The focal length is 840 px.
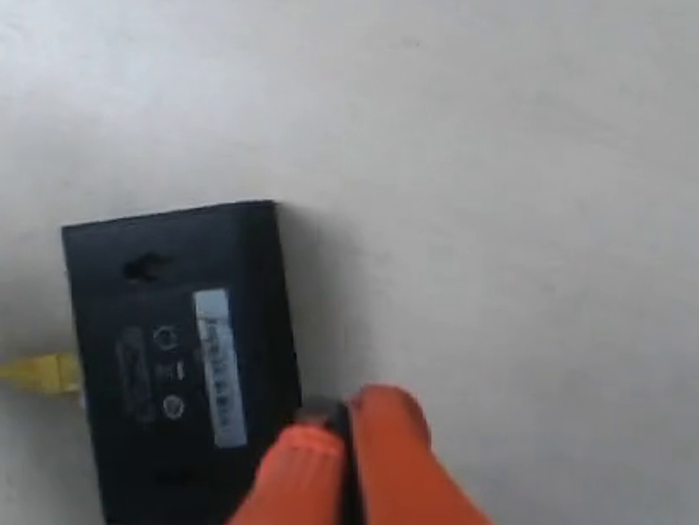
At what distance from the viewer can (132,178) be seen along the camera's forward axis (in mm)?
252

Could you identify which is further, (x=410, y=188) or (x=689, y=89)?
(x=410, y=188)

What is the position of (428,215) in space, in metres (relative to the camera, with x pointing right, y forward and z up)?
(0.021, 0.223, 0.013)

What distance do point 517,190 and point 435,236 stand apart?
0.025 m

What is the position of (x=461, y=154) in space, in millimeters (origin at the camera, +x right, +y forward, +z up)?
(29, 218, 28)

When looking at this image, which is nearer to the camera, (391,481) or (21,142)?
(391,481)

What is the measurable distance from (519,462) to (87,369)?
11.9 cm

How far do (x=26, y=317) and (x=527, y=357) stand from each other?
0.158 meters

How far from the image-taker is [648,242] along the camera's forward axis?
0.675 feet

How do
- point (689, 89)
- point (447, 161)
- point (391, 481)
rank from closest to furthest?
point (391, 481) → point (689, 89) → point (447, 161)

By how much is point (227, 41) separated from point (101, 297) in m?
0.080

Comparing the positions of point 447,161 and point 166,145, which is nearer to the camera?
point 447,161

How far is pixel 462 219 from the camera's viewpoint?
0.722 ft

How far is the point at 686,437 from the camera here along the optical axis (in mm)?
209

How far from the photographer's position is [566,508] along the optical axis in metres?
0.220

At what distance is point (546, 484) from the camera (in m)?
0.221

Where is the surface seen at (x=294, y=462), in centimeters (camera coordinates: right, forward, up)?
(-0.6, 9.7, -2.3)

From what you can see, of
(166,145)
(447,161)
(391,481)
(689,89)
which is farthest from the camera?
(166,145)

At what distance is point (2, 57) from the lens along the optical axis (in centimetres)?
26.2

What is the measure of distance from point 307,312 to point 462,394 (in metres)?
0.048

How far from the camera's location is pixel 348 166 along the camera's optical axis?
0.229 metres

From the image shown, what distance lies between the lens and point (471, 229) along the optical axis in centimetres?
22.0

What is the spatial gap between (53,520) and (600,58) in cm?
21.7
